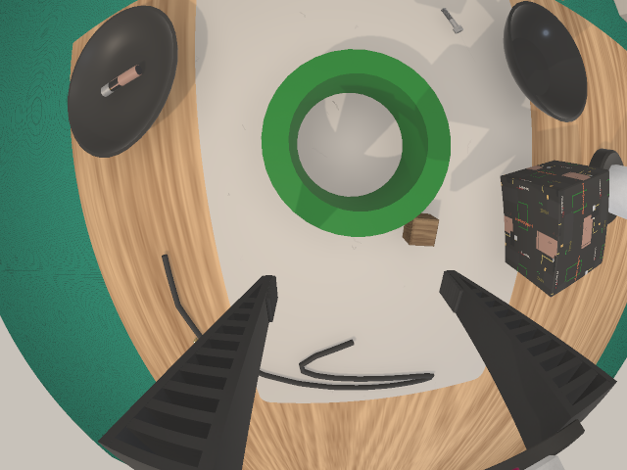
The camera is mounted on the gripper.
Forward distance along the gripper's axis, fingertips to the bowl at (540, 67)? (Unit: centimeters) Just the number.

7.5

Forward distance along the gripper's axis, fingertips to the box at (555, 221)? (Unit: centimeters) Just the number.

0.8

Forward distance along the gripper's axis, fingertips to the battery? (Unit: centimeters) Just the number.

7.3

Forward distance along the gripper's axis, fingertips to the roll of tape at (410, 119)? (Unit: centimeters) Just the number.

5.0

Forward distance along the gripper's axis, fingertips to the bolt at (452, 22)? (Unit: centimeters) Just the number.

7.7

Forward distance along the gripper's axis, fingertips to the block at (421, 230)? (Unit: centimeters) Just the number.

5.4

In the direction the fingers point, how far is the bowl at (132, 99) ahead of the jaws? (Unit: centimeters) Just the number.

8.2

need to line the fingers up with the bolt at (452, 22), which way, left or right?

right

